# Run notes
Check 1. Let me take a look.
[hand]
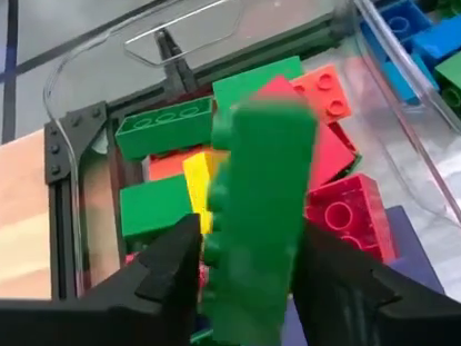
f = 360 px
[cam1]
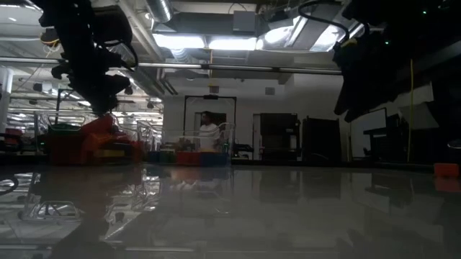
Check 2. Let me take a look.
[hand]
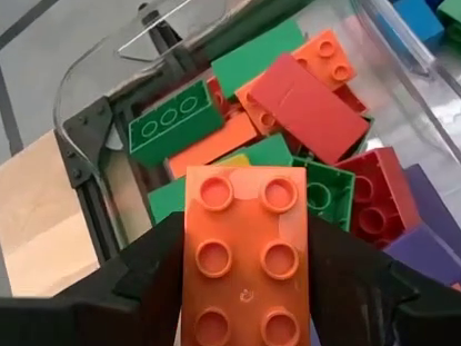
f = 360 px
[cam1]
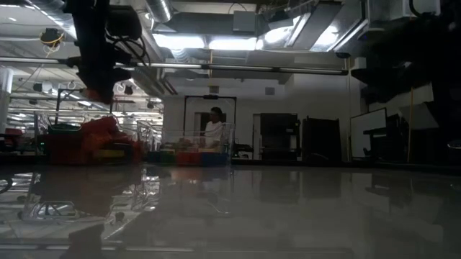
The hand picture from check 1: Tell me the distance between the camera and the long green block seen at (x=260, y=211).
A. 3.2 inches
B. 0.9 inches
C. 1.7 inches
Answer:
A
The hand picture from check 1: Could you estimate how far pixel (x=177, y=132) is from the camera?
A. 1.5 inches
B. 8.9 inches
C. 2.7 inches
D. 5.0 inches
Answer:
B
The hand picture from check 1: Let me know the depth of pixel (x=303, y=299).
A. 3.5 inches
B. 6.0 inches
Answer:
A
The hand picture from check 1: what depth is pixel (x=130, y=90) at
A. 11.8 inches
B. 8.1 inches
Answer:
A
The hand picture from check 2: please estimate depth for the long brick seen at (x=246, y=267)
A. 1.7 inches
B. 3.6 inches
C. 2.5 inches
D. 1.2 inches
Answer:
B
